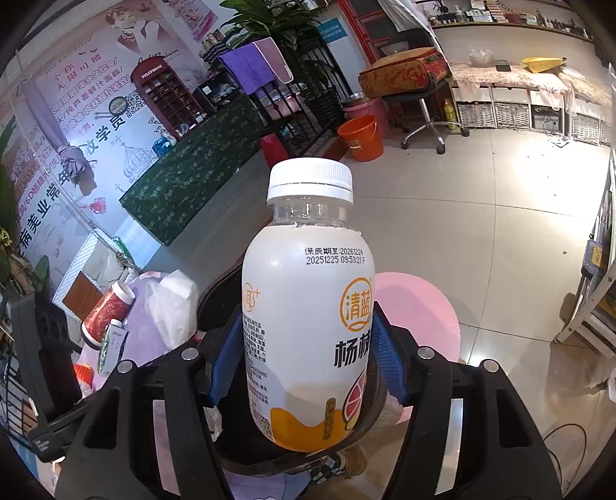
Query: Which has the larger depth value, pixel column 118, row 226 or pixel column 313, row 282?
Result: It's pixel column 118, row 226.
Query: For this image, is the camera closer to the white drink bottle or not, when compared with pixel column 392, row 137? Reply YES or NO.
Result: YES.
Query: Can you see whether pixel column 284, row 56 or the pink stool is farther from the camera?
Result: Pixel column 284, row 56 is the farther one.
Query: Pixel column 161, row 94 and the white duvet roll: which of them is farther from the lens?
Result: No white duvet roll in view, so I can't say.
